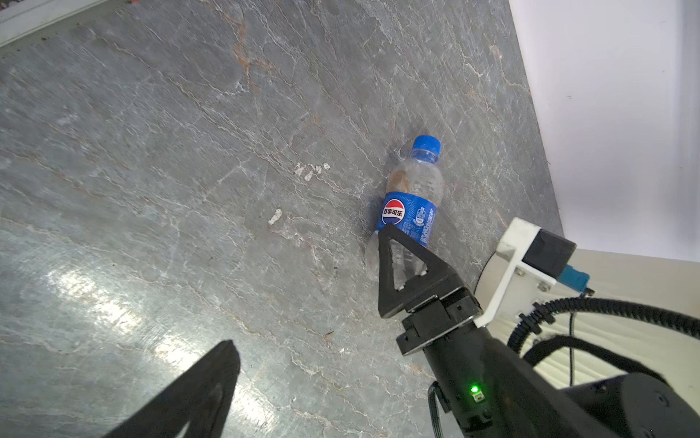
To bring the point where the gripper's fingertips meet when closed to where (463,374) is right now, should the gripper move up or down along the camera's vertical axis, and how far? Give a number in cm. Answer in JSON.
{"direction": "down", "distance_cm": 5.6}

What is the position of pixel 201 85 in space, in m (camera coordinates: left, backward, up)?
(0.119, -0.190, 0.094)

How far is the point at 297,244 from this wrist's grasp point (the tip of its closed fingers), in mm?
159

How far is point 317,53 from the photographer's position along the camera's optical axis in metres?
0.23

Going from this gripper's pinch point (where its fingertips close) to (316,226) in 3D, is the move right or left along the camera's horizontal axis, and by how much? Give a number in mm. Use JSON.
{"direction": "left", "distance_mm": 38}

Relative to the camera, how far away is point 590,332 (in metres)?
0.28

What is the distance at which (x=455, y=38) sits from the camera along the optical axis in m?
0.33

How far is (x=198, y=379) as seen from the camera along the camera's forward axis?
73mm

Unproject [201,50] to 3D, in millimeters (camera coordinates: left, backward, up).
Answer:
(118, -189, 118)

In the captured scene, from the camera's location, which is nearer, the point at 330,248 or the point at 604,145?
the point at 330,248

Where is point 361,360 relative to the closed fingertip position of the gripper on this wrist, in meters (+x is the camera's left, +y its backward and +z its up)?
(-0.009, -0.200, -0.110)

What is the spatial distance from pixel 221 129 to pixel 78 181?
0.307 feet

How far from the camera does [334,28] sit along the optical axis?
242 mm

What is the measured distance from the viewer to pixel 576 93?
0.43m

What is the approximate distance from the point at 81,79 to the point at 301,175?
155mm

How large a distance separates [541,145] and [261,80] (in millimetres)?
522

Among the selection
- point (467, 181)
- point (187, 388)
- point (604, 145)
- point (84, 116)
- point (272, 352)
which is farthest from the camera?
point (604, 145)

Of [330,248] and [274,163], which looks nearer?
[274,163]

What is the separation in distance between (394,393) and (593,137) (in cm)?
54.2

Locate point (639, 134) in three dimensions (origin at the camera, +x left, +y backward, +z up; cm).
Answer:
(-47.6, -41.1, 12.8)

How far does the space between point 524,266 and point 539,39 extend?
41.8cm

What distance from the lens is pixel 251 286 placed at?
0.729ft

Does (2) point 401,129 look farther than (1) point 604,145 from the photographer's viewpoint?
No

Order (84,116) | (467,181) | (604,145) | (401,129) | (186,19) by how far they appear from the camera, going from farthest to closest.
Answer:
(604,145)
(467,181)
(401,129)
(186,19)
(84,116)

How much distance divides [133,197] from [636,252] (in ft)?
2.80

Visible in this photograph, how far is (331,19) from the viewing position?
23.9 cm

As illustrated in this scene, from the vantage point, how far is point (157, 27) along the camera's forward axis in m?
0.17
